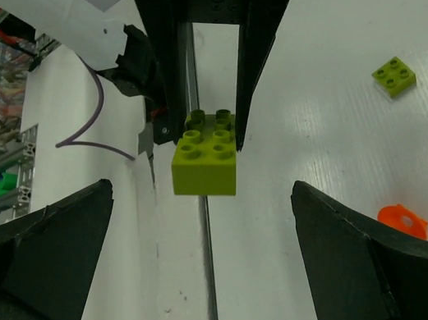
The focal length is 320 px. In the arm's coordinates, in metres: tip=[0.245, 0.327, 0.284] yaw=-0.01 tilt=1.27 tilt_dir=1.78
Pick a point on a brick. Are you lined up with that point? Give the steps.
Brick: pixel (206, 153)
Spot straight below the gripper: (216, 190)
Error right in the image ~ -0.003 m
Error up in the image ~ 0.018 m
Image right, in the arm's axes = (cos(yaw), sin(yaw)) = (cos(-0.01), sin(-0.01)) = (1.000, -0.010)
Image up, in the arm's axes = (-sin(yaw), cos(yaw)) = (0.010, 1.000)
Move = error right * image right + error up * image up = -0.003 * (1.000, -0.010) + 0.018 * (0.010, 1.000) = (-0.003, 0.018) m
New position = tip + move = (0.245, 0.327) + (-0.003, 0.018) = (0.242, 0.345) m
Distance to move = sqrt((-0.003)**2 + 0.018**2) = 0.018 m
Lined up (within 0.02 m)? 0.018 < 0.02, so yes
